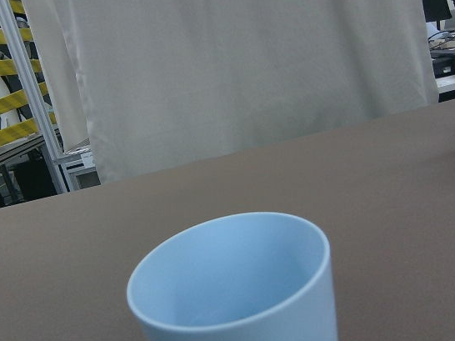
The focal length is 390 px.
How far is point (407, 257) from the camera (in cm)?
25.3
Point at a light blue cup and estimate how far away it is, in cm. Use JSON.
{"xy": [217, 295], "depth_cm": 21.9}
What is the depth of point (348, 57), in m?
1.11
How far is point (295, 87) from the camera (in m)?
1.15
